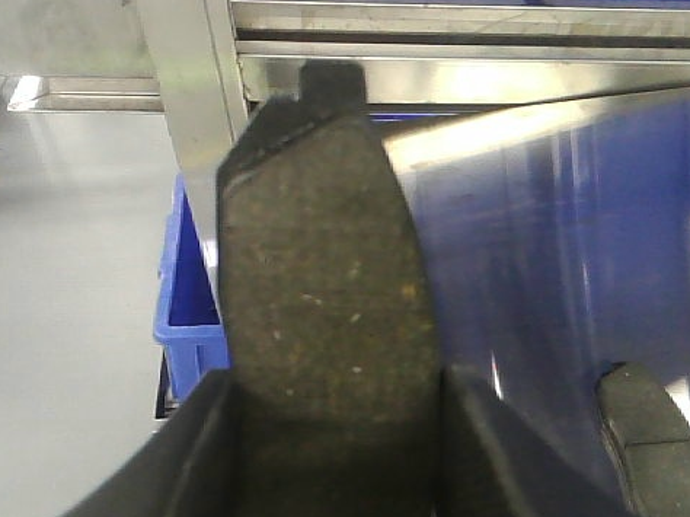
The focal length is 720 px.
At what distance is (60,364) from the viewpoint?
151.4 centimetres

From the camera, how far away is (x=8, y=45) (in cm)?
55.9

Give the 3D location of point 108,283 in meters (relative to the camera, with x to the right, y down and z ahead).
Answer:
(-0.560, 0.058, 1.704)

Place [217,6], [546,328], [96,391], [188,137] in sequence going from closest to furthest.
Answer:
[546,328], [217,6], [188,137], [96,391]

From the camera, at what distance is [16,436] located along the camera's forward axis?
137.9 cm

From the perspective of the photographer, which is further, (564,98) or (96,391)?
(96,391)

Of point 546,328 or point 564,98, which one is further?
point 564,98

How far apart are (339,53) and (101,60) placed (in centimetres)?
19.1

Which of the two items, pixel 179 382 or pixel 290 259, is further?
pixel 179 382

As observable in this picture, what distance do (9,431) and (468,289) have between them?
4.058 feet

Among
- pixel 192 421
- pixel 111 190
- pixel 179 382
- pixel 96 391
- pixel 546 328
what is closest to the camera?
pixel 192 421

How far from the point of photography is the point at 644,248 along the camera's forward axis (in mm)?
444

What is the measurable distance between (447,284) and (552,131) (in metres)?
0.198

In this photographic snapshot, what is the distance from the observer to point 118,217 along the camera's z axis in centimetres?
190.7

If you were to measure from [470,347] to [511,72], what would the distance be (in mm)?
282

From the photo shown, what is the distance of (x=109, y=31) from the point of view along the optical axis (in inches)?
21.90

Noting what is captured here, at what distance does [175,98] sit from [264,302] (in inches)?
18.54

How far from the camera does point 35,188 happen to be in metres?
2.037

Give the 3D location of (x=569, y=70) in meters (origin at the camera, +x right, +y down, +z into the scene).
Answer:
(0.184, -0.154, 0.587)

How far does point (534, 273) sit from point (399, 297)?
0.341 m

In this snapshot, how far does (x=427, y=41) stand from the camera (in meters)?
0.600

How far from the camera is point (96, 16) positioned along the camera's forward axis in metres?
0.548

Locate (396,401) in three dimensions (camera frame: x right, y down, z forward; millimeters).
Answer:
(8, 22, 111)
